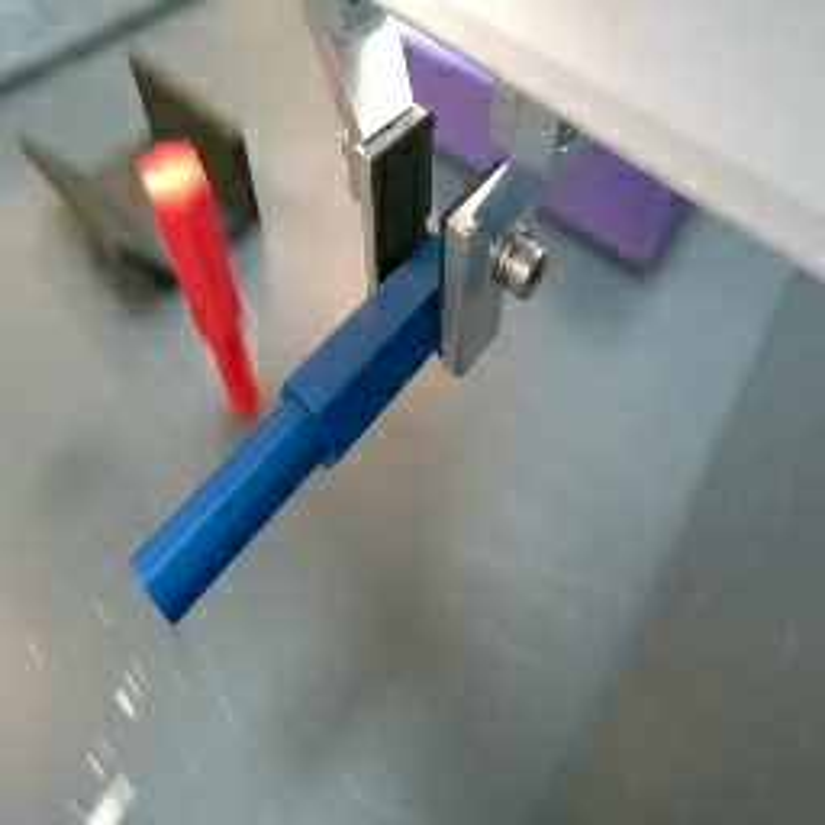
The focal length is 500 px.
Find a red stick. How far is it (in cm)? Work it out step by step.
Position in the image: (172, 175)
Edge pixels: (185, 287), (230, 270)
Apparent span = √((230 - 185)² + (287 - 270)²) = 48 px
True span ≈ 1.8 cm
Distance from the camera = focal length · true span / apparent span = 500 · 1.8 / 48 = 18.8 cm
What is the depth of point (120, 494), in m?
0.234
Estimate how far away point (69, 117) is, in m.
0.391
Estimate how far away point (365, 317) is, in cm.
14.0
